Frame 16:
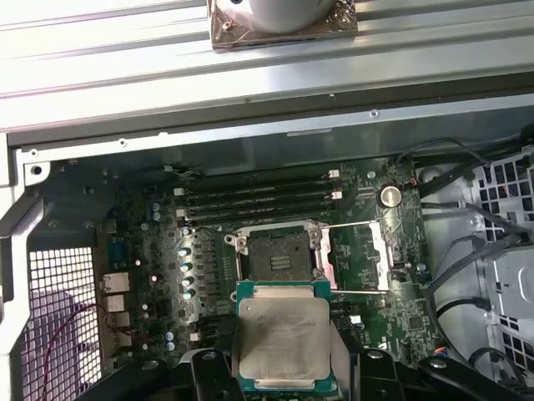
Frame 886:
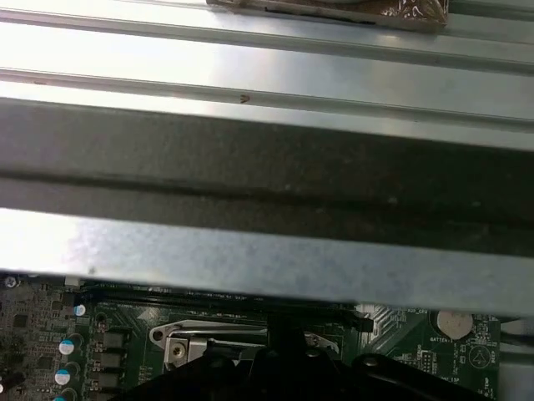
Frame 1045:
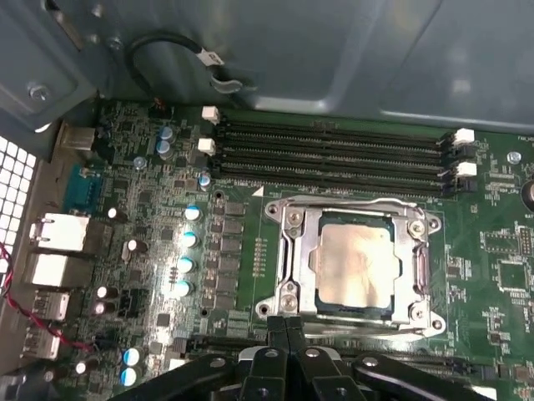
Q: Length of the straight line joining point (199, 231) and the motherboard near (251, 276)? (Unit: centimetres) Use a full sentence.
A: The segment joining point (199, 231) and the motherboard near (251, 276) has a length of 3.9 cm.
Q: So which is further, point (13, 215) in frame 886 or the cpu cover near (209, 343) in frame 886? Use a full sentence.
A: When point (13, 215) in frame 886 and the cpu cover near (209, 343) in frame 886 are compared by camera distance, the farther is the cpu cover near (209, 343) in frame 886.
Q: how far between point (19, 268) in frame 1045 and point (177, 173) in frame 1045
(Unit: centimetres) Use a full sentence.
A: The distance of point (19, 268) in frame 1045 from point (177, 173) in frame 1045 is about 9.0 cm.
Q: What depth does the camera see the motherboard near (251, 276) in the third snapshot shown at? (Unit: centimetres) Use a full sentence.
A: The estimated depth of the motherboard near (251, 276) in the third snapshot shown from the camera is 18.3 cm.
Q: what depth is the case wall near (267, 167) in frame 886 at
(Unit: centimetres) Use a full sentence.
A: The distance between the lens and the case wall near (267, 167) in frame 886 is 3.5 cm.
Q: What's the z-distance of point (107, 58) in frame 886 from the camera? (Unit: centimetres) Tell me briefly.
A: The depth of point (107, 58) in frame 886 is 21.4 cm.
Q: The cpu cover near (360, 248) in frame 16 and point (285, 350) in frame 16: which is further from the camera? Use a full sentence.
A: Of the cpu cover near (360, 248) in frame 16 and point (285, 350) in frame 16, the one with the larger depth is the cpu cover near (360, 248) in frame 16.
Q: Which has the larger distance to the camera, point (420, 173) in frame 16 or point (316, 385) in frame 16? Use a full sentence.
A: As for point (420, 173) in frame 16 and point (316, 385) in frame 16, the farther away is point (420, 173) in frame 16.
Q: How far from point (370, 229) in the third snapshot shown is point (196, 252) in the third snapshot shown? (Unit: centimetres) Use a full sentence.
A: The Euclidean distance from point (196, 252) in the third snapshot shown to point (370, 229) in the third snapshot shown measures 9.7 cm.
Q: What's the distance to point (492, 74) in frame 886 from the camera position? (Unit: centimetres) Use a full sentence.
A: The photo places point (492, 74) in frame 886 at a depth of 22.3 cm.
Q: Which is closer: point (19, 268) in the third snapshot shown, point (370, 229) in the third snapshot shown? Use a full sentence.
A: The nearer to the camera, of point (19, 268) in the third snapshot shown and point (370, 229) in the third snapshot shown, is point (19, 268) in the third snapshot shown.
